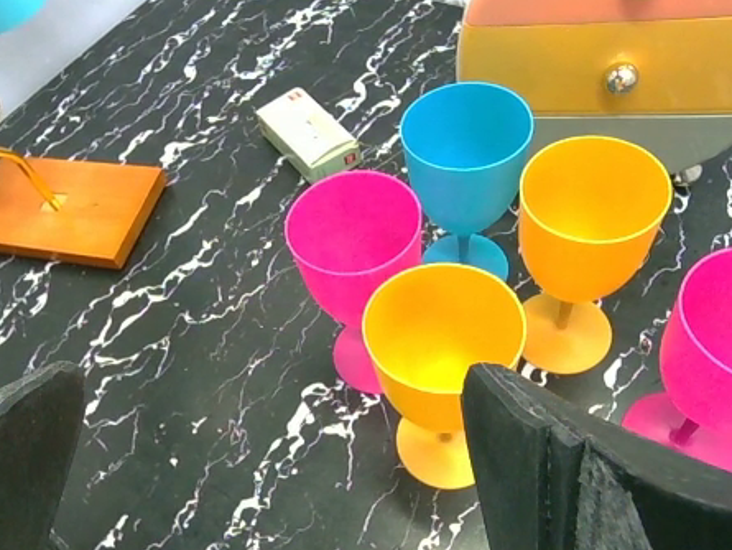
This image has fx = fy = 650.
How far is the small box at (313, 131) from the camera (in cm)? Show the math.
True size ≈ 6.0 cm
Endpoints: (287, 157), (331, 115)
Size in the image = sqrt((331 - 287)^2 + (157 - 115)^2) = 61 px
Depth = focal length * true size / size in the image = 650 * 6.0 / 61 = 63.9 cm
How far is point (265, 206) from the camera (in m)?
0.641
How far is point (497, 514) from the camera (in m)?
0.125
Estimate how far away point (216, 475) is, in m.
0.497
